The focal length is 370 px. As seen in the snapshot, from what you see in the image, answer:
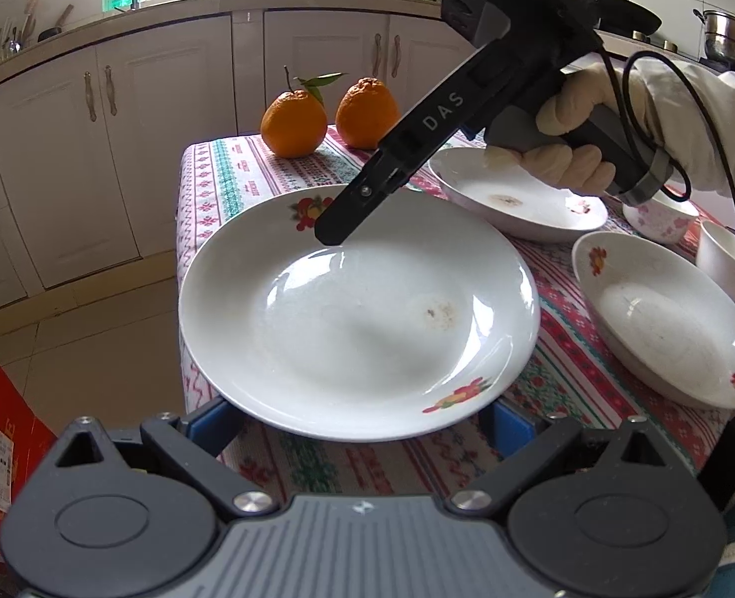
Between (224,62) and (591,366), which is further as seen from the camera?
(224,62)

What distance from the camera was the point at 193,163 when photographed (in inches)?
15.63

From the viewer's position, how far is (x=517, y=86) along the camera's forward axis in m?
0.162

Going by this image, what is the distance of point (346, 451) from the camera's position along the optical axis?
14.6cm

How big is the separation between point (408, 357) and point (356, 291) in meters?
0.053

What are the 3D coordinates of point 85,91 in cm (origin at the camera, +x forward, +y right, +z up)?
(63.4, -72.1, 53.7)

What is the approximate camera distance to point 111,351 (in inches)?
34.08

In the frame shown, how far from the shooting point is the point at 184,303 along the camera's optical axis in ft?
0.496

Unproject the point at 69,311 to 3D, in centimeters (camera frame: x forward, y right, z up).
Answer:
(95.5, -100.3, -3.9)

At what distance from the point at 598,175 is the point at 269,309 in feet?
0.668

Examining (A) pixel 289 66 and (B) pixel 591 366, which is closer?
(B) pixel 591 366

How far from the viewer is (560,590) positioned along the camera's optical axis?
1.40 inches

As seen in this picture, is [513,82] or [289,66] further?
[289,66]

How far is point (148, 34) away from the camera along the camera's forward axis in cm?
63.3

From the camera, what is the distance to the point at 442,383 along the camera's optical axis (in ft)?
0.520

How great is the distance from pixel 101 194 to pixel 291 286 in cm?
98.9

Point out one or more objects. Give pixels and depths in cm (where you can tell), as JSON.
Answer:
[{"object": "large white plate", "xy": [357, 313], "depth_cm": 19.5}, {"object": "white bowl", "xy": [726, 264]}, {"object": "patterned tablecloth", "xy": [247, 169], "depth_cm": 37.9}, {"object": "floral cup", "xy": [661, 214], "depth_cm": 29.5}]

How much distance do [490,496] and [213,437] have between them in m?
0.088
